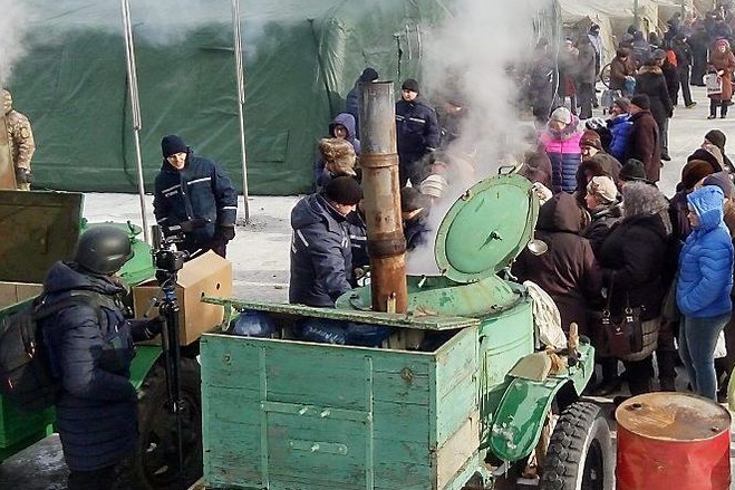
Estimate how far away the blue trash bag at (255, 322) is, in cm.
423.0
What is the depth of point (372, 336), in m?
4.297
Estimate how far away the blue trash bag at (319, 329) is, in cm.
429.3
